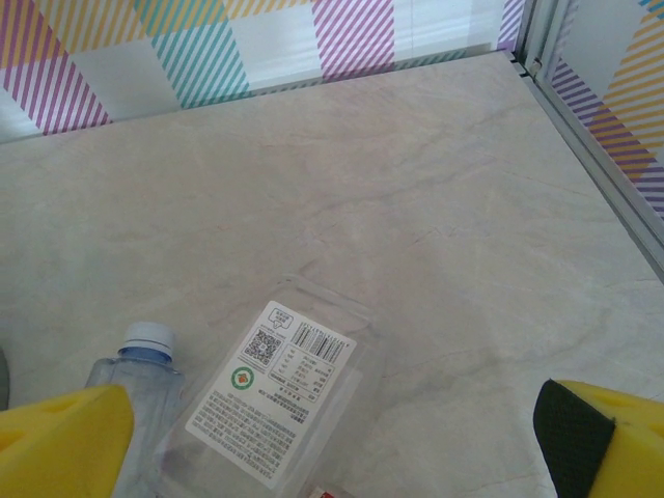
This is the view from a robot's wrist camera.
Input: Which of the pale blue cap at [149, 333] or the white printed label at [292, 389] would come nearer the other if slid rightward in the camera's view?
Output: the pale blue cap
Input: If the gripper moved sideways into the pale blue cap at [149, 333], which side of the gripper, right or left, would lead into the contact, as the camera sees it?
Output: left
